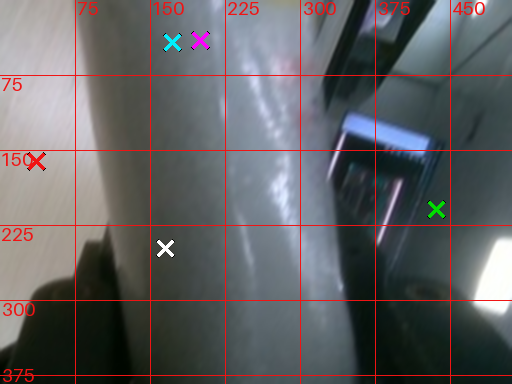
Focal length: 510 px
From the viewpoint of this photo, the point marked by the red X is 336 mm away.
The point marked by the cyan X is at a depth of 63 mm.
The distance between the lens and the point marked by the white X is 67 mm.
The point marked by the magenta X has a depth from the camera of 63 mm.
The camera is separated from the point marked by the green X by 4225 mm.
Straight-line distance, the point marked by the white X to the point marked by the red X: 307 mm.
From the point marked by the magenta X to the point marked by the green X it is 4391 mm.
